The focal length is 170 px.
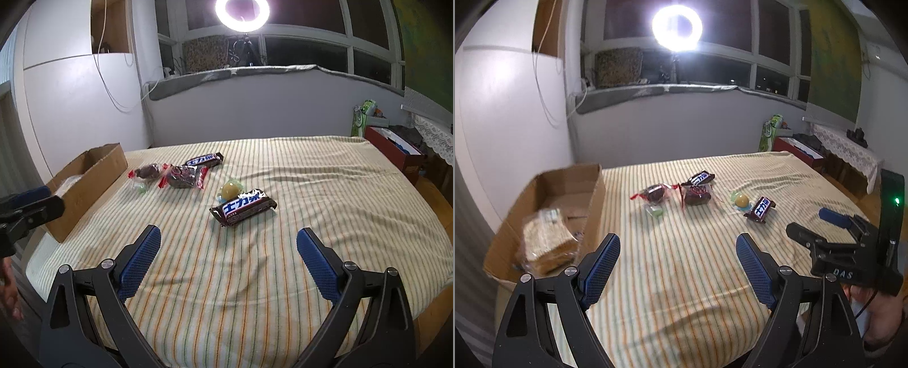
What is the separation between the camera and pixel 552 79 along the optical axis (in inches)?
16.26

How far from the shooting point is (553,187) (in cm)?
30.5

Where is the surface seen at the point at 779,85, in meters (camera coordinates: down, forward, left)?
(-1.212, 1.544, -1.194)

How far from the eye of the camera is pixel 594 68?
1.001 metres

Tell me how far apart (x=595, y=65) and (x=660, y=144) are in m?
0.926

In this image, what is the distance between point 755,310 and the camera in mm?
150

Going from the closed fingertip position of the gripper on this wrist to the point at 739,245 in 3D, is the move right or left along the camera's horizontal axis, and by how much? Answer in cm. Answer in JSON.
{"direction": "right", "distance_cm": 4.1}

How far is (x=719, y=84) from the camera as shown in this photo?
1415mm

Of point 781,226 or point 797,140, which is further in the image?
point 797,140

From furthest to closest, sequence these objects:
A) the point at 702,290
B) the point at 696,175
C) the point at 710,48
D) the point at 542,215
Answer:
the point at 710,48, the point at 696,175, the point at 542,215, the point at 702,290

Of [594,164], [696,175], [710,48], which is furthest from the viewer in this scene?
[710,48]

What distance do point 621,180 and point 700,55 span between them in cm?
147.7

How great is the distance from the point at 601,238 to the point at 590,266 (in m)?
0.182

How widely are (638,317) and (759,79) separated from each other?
2066 millimetres

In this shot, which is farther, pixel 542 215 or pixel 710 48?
pixel 710 48

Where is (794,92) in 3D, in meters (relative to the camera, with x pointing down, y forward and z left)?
(-1.207, 1.579, -1.454)

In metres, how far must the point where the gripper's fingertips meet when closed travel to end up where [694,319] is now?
0.108

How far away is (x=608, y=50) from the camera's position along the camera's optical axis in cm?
95.6

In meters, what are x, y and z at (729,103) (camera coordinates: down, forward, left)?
(-0.442, 0.804, -0.265)

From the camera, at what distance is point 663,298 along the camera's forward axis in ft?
0.555

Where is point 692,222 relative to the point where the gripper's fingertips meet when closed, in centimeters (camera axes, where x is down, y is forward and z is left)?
(2.0, 14.1, -2.3)

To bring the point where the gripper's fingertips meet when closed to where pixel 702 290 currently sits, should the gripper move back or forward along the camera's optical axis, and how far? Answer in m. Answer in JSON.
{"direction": "forward", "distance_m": 0.047}

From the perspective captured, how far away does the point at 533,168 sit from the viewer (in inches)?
13.61

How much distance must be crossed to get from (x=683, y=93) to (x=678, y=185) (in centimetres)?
59.2

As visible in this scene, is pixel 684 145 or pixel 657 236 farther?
pixel 684 145

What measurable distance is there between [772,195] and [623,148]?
682 mm

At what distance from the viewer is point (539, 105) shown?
1.175 ft
